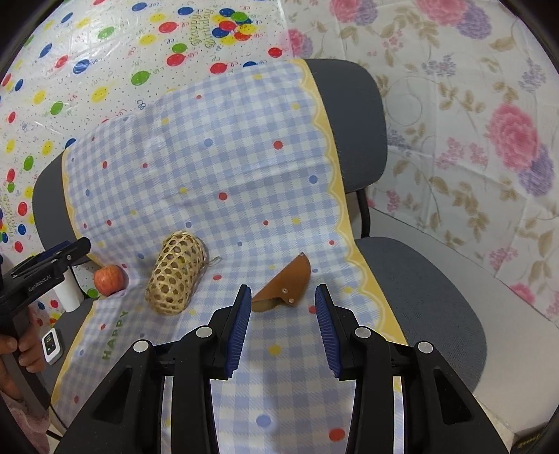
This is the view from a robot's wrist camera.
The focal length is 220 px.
Is the blue checked cloth at pixel (227, 167) out past 20 cm from the camera? Reply YES or NO. YES.
I want to know how far the blue checked cloth at pixel (227, 167) is from the brown leather pouch at pixel (285, 290). Around 22.0 cm.
Calculate the distance from the spot at (273, 268) to the spot at (354, 179). Around 21.5 cm.
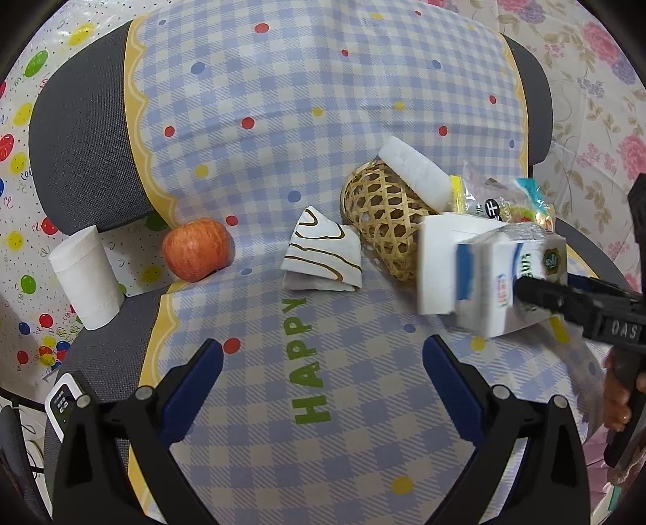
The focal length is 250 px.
Is the red apple at pixel (198, 248) out past 30 cm from the camera? Reply YES or NO. NO.
I want to know how far the red apple at pixel (198, 248) is from the white roll at pixel (416, 171). Around 22.7 cm.
Calculate the distance from the cloth at pixel (307, 424) to the folded napkin at pixel (323, 254). Around 14.7 cm.
